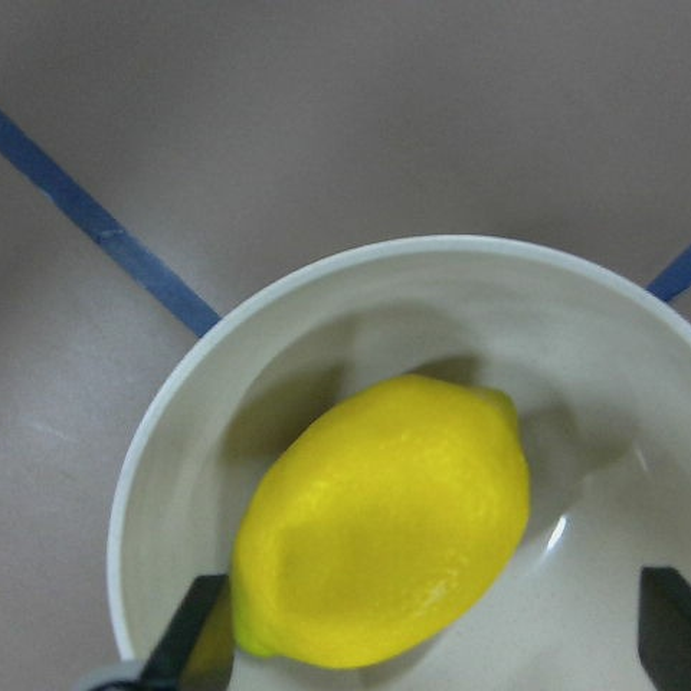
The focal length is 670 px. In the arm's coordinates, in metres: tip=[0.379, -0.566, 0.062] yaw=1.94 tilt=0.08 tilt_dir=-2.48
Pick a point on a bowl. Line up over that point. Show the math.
Bowl: at (609, 367)
Where the gripper would land: (429, 577)
Error right in the image ≈ 0.051 m
Error up in the image ≈ 0.050 m
Image right, in the arm's axes = (cos(yaw), sin(yaw)) = (cos(1.94), sin(1.94)) = (-0.361, 0.933)
Image up, in the arm's axes = (-sin(yaw), cos(yaw)) = (-0.933, -0.361)
Move = error right × image right + error up × image up = 0.051 × (-0.361, 0.933) + 0.050 × (-0.933, -0.361) = (-0.065, 0.030) m
New position = tip + move = (0.379, -0.566) + (-0.065, 0.030) = (0.314, -0.536) m
Distance to move = √((-0.065)² + 0.030²) = 0.072 m
Lined up to begin with (within 0.02 m)? 0.072 ≥ 0.02, so no
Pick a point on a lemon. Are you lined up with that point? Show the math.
Lemon: at (382, 524)
Where the gripper would land: (429, 577)
Error right in the image ≈ -0.012 m
Error up in the image ≈ 0.014 m
Image right, in the arm's axes = (cos(yaw), sin(yaw)) = (cos(1.94), sin(1.94)) = (-0.361, 0.933)
Image up, in the arm's axes = (-sin(yaw), cos(yaw)) = (-0.933, -0.361)
Move = error right × image right + error up × image up = -0.012 × (-0.361, 0.933) + 0.014 × (-0.933, -0.361) = (-0.009, -0.016) m
New position = tip + move = (0.379, -0.566) + (-0.009, -0.016) = (0.370, -0.582) m
Distance to move = √((-0.009)² + (-0.016)²) = 0.018 m
Lined up (within 0.02 m)? 0.018 < 0.02, so yes
